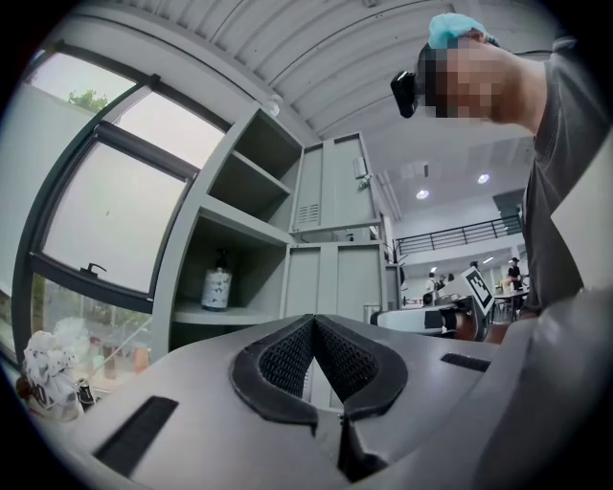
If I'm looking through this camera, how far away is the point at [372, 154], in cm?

The point at [372, 154] sits about 153.2 cm away.

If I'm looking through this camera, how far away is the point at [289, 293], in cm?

The point at [289, 293] sits about 37.8 cm away.

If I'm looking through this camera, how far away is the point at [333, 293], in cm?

The point at [333, 293] sits about 32.7 cm away.

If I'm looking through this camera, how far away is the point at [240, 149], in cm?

The point at [240, 149] sits about 53.0 cm away.

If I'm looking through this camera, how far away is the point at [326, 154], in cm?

The point at [326, 154] sits about 49.2 cm away.

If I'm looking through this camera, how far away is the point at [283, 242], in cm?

The point at [283, 242] sits about 40.2 cm away.

